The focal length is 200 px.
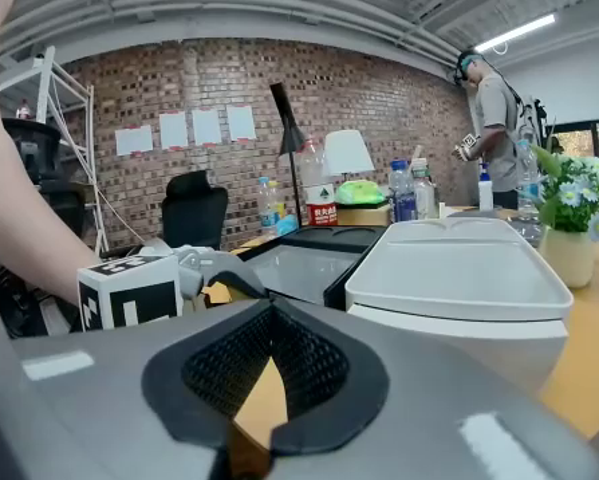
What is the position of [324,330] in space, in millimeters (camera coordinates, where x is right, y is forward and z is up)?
(11, 83, -37)

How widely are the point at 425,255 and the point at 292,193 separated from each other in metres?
1.51

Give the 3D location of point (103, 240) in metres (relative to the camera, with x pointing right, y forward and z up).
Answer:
(-1.397, 1.088, -0.066)

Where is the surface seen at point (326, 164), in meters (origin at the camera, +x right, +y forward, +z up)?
(0.078, 0.538, 0.208)

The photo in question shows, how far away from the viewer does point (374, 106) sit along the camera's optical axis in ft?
5.79

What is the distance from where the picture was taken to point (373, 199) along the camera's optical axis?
0.57 m

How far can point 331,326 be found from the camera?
3.38 inches

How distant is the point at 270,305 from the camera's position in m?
0.10

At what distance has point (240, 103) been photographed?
1320 mm

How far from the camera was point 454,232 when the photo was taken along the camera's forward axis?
267 mm

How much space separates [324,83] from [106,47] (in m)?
1.97

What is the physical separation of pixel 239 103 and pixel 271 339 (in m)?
1.70

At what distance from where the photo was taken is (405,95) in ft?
6.17

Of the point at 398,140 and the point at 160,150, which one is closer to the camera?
the point at 160,150

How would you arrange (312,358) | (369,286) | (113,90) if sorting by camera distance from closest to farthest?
1. (312,358)
2. (369,286)
3. (113,90)

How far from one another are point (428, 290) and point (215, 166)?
1.54 meters

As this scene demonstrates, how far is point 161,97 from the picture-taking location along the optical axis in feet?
3.48

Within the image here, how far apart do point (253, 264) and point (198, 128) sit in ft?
4.68

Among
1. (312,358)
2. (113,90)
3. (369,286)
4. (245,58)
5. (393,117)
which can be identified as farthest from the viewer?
(393,117)

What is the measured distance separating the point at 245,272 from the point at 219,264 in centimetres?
3.7

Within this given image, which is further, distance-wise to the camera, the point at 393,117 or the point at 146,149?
the point at 393,117

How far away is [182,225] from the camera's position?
44.04 inches

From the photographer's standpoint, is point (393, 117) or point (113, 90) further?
point (393, 117)
